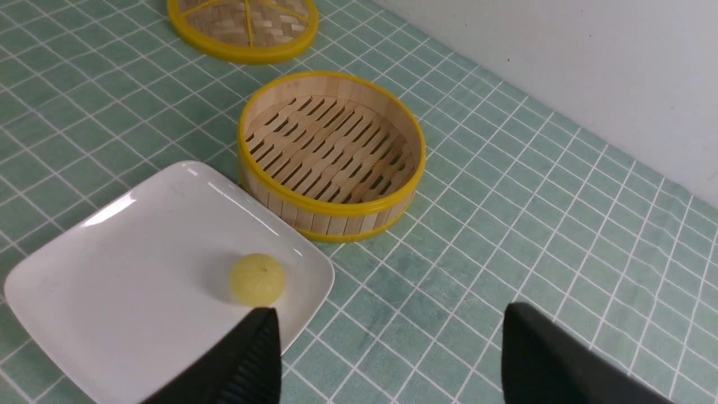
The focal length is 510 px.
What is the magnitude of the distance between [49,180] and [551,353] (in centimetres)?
60.6

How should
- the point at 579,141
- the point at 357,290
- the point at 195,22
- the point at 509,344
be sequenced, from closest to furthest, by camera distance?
the point at 509,344, the point at 357,290, the point at 195,22, the point at 579,141

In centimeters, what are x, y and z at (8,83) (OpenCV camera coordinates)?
(-44.5, -15.7, 62.6)

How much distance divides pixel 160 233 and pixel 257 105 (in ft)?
0.619

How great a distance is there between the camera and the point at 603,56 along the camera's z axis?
74.1cm

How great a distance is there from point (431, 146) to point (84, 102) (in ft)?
1.477

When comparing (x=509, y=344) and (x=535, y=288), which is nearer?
(x=509, y=344)

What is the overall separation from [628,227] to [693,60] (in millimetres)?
235

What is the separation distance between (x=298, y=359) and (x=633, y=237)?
48.6 cm

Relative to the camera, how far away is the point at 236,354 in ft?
0.300

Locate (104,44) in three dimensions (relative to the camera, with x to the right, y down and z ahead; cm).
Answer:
(-36.5, -23.0, 70.2)

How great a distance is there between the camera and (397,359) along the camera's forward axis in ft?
1.702

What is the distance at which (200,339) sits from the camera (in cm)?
48.4

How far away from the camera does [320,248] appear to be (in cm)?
57.9

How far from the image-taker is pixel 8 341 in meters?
0.451

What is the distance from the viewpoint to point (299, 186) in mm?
592

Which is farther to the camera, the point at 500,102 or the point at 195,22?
the point at 500,102

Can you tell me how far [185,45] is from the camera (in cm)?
73.6

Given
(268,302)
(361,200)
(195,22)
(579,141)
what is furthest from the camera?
(579,141)

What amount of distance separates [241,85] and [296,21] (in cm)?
15.6

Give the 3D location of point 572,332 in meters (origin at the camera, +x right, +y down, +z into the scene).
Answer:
(0.232, 0.138, 0.584)

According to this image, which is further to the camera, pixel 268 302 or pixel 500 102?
pixel 500 102

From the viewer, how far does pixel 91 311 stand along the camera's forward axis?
1.573 ft
